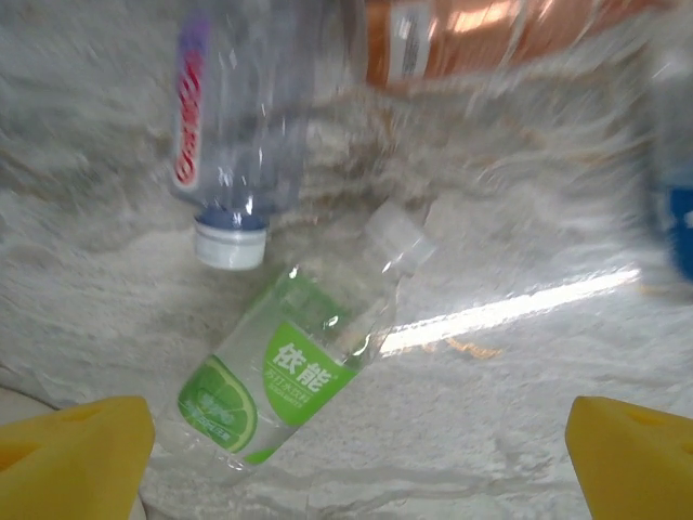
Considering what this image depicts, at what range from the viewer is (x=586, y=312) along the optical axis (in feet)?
0.765

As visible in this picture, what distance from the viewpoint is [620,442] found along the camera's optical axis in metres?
0.075

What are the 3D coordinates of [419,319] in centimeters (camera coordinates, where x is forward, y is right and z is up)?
(23.7, 3.8, -3.3)

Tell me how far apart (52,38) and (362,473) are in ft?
0.961

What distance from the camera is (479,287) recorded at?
231mm

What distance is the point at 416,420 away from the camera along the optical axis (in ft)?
0.846

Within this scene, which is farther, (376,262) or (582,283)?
(582,283)

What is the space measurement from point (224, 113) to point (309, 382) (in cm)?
11.7

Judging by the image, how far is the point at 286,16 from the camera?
174 mm

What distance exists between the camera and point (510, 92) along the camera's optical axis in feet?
0.658

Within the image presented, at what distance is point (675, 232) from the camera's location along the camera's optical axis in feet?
0.630

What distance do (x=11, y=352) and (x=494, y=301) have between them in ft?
0.935

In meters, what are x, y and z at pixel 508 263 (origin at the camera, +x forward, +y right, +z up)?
(0.226, 0.083, -0.002)

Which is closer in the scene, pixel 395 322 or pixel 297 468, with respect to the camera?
pixel 395 322

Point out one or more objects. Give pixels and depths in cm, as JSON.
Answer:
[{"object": "lime-green label", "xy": [290, 369], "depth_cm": 18.5}]

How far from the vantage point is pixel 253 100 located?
6.69 inches

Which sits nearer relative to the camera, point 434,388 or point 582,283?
point 582,283

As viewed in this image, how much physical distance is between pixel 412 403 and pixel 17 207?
0.245 metres
